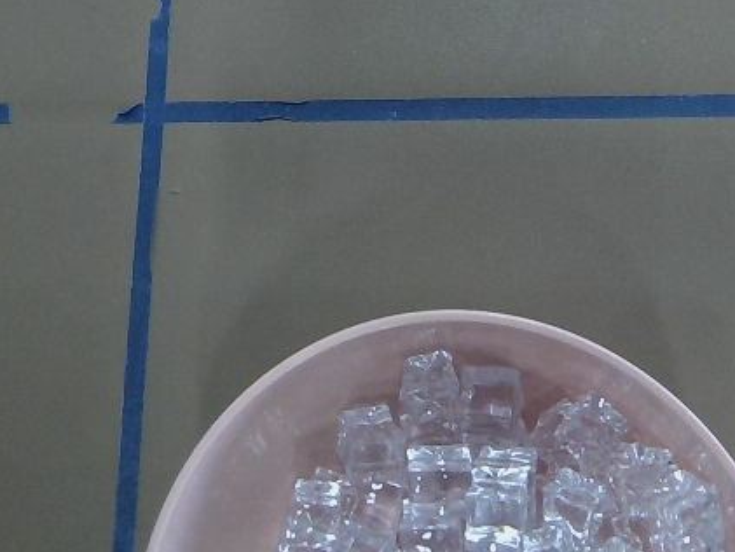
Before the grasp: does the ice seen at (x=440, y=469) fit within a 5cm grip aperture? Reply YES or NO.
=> YES
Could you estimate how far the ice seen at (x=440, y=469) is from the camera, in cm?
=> about 30.4cm
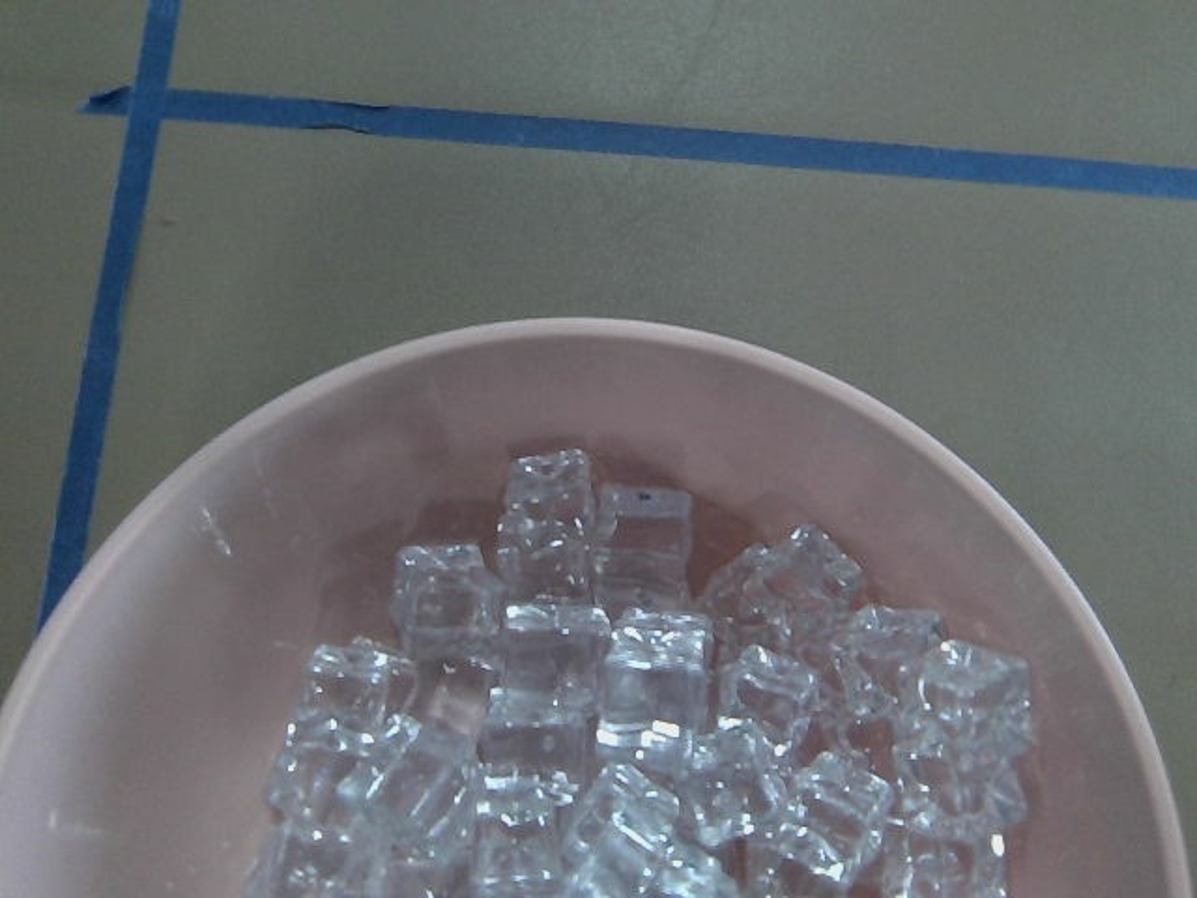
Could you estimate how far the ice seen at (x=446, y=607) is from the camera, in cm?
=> about 21.0cm
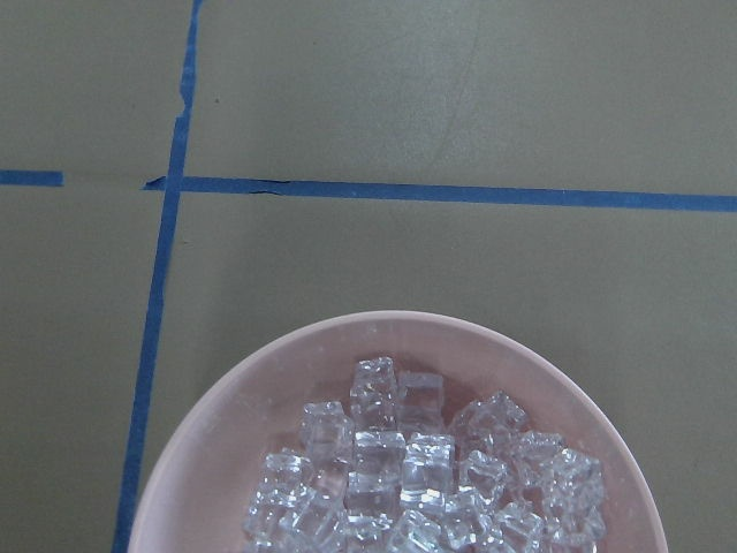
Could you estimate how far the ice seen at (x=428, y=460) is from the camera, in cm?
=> about 24.9cm
